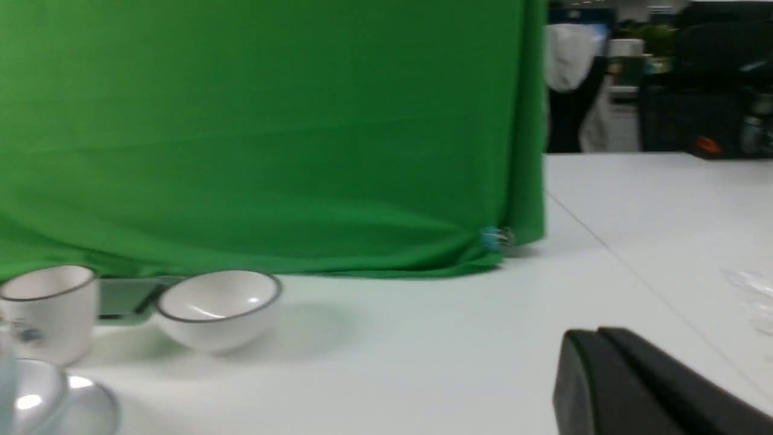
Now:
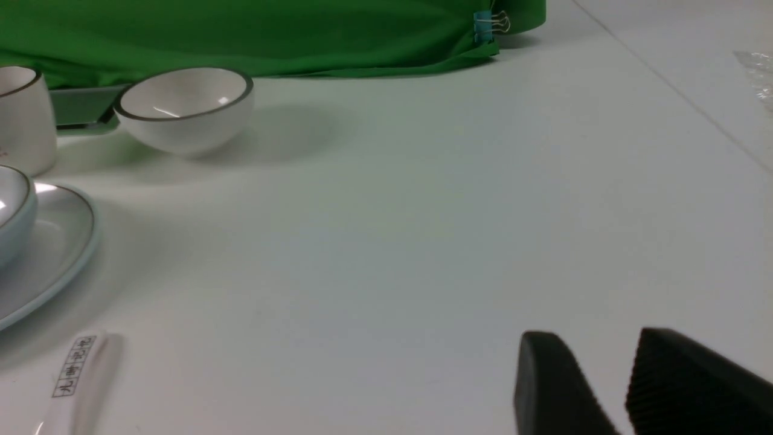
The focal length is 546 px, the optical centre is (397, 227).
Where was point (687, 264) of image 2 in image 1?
out of view
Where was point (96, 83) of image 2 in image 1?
[136, 275]
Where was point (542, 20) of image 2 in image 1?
[543, 235]
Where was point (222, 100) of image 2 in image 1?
[252, 300]
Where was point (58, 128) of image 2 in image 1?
[96, 319]
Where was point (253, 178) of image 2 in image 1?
[272, 377]
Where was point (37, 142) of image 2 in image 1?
[76, 336]
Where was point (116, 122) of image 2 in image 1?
[149, 314]
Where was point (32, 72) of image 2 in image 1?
[88, 272]
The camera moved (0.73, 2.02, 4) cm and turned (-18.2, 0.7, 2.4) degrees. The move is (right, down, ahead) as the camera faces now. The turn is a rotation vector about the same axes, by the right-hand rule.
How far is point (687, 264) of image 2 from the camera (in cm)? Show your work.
In image 1: out of view, so can't triangulate
Depth by eye ≈ 34.6 cm
